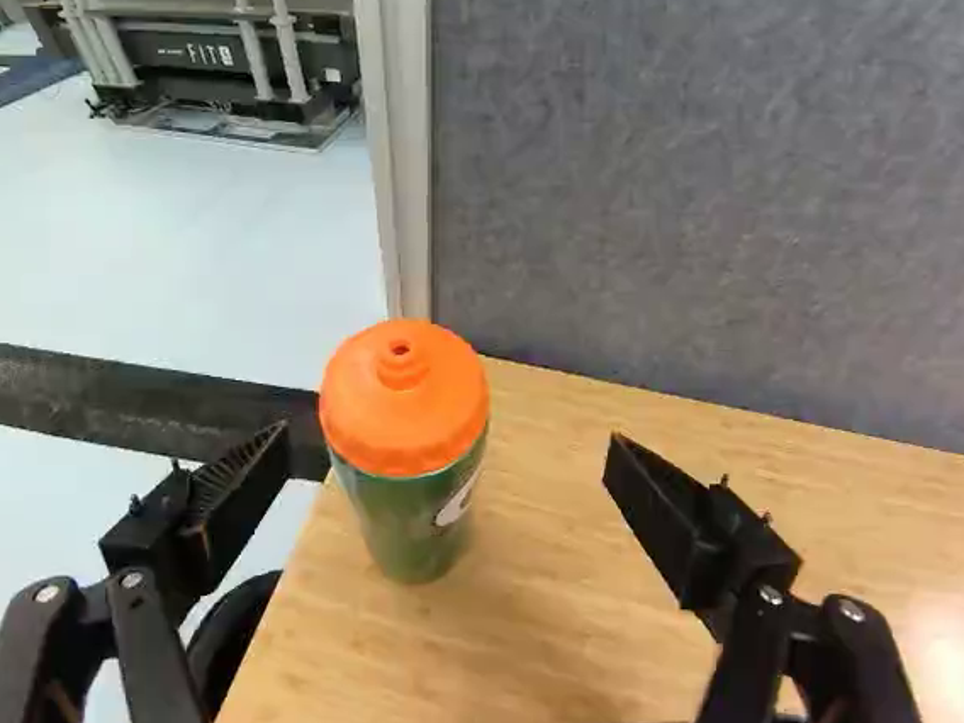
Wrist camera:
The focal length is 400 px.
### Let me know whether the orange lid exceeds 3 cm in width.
yes

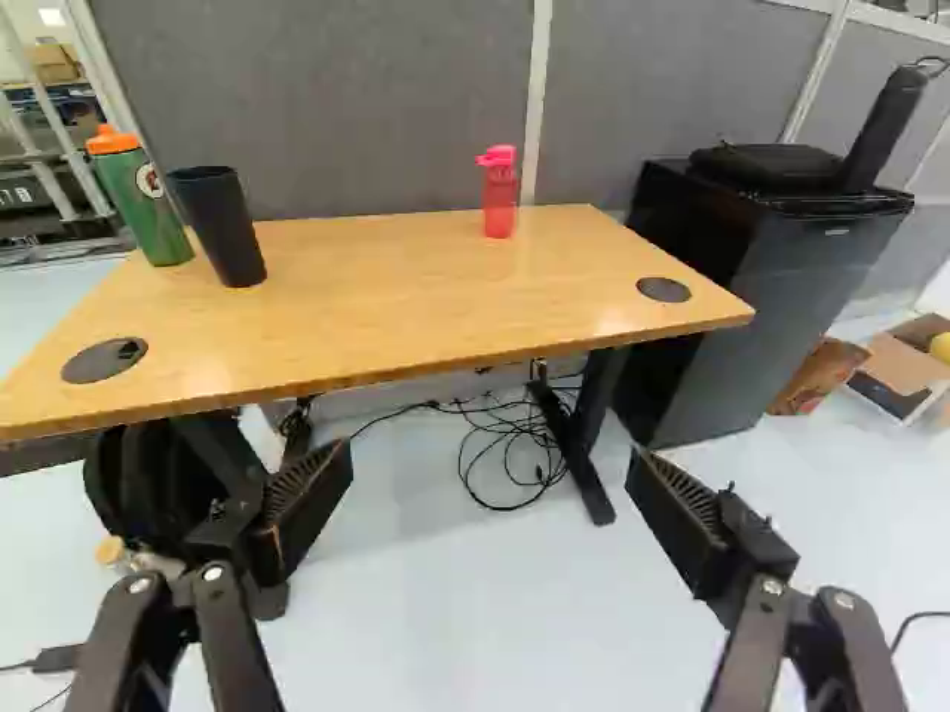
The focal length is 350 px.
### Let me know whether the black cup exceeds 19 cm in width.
no

